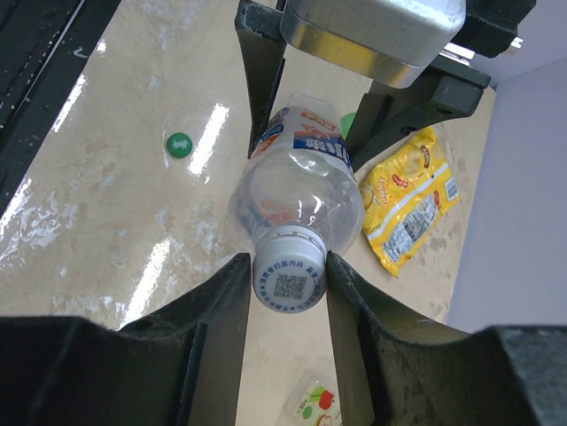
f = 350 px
Suppose each object is pasted where the other one was. Is the yellow snack packet seen at [410, 190] now to the right or left of the green cap seen at [180, 144]?
Left
A robot reported the green cap seen at [180, 144] as the less distant object compared with the white cap seen at [288, 279]. Was that report accurate?
No
If the photo is rotated 90 degrees clockwise, which ends up farther left: the white cap seen at [288, 279] or the yellow snack packet seen at [410, 190]?
The white cap
If this image were rotated a full 360 degrees, on which side of the white cap seen at [288, 279] would the green cap seen at [180, 144] be, right or left?
Left
In top-left-origin pixel coordinates, would checking whether the y of the white cap seen at [288, 279] exceeds the y of the yellow snack packet seen at [410, 190] return true?
Yes
To reach the white cap seen at [288, 279] starting at the yellow snack packet seen at [410, 190], which would be the wrong way to move in the image, left or right?
Right
